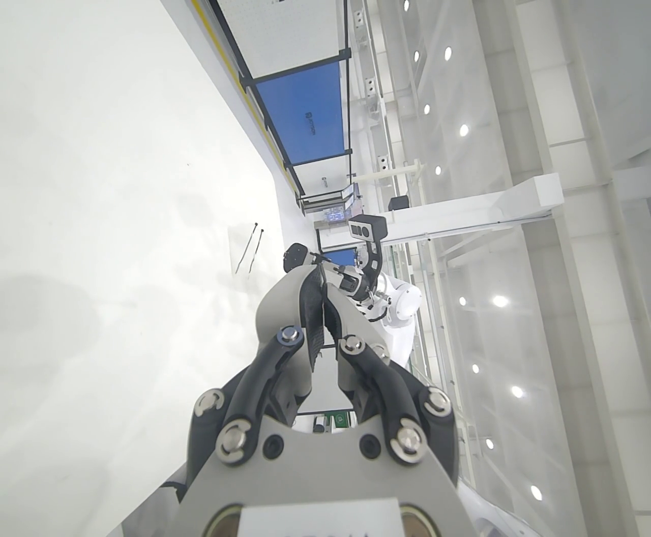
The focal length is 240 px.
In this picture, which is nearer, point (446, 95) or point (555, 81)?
point (555, 81)

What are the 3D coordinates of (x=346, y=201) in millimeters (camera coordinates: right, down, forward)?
(450, -1401, 4010)

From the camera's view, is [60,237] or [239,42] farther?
[239,42]

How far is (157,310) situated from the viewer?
241 mm

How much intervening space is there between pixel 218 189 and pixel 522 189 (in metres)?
3.09

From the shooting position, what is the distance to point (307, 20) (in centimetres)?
158.1

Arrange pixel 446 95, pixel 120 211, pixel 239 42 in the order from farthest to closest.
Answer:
pixel 446 95 > pixel 239 42 > pixel 120 211

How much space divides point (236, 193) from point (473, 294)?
14.193 ft

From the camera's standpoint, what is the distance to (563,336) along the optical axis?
2.46 m

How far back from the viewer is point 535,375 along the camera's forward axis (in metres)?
2.84

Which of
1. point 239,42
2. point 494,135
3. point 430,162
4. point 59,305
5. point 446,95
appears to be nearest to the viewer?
point 59,305

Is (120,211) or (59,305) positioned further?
(120,211)

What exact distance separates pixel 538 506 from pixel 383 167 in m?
5.78

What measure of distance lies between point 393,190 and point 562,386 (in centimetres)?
399.1

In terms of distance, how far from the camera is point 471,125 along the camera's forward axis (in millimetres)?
3198

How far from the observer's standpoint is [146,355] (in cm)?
21.8

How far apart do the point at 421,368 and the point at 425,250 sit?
2.56 meters

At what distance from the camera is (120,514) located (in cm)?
16.5

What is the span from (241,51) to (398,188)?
383.2 centimetres

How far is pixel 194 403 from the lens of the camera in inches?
10.56

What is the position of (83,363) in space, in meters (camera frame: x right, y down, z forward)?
(-0.174, 0.059, 0.164)

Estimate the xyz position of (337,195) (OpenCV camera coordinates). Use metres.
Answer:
(0.309, -1.515, 4.008)

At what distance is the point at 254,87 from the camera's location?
203.8 centimetres
